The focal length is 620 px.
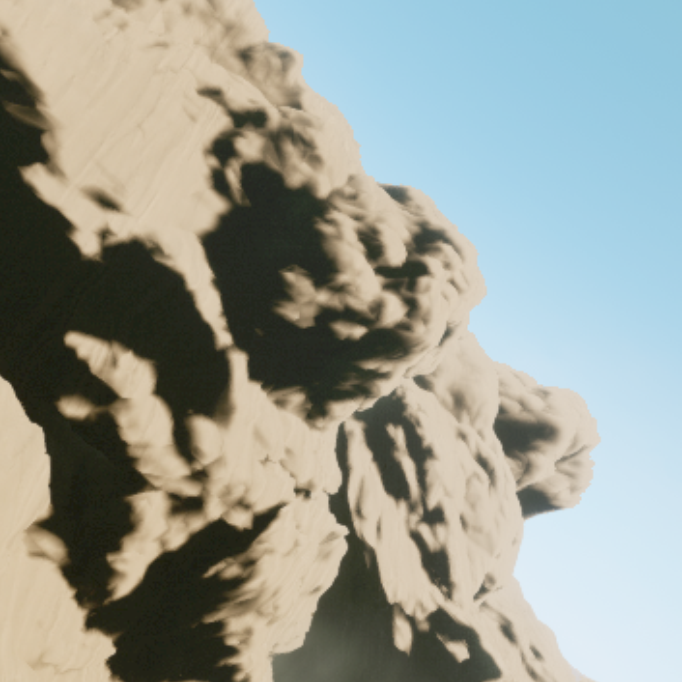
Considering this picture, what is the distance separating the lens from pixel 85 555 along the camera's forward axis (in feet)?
96.4

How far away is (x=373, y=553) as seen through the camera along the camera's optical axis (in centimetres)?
5157

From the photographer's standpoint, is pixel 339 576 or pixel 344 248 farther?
pixel 339 576

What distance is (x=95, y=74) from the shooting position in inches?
1226

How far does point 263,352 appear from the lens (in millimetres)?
36319

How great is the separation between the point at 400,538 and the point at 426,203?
1112 inches

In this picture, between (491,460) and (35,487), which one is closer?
(35,487)

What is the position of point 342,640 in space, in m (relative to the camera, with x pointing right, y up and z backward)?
(-0.08, -24.16, -50.07)

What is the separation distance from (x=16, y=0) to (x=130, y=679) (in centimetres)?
3615

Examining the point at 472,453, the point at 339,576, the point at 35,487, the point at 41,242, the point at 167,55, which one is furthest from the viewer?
the point at 472,453

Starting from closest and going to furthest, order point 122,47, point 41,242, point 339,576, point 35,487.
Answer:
point 35,487, point 41,242, point 122,47, point 339,576

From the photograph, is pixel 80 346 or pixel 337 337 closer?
pixel 80 346

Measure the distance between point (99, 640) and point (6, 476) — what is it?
1078 centimetres

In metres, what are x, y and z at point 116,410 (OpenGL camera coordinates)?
(-11.73, -3.62, -30.82)

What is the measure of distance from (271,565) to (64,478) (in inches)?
469

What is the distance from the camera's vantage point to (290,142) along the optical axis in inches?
1619

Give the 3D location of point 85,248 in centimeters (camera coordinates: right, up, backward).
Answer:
(-1336, 486, -3076)

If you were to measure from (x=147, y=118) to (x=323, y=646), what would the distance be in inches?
1591

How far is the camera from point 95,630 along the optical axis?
28.9 m

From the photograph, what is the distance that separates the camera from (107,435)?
30551 mm

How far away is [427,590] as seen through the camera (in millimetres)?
53302

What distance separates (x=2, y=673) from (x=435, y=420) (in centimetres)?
5068

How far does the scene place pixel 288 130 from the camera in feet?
136
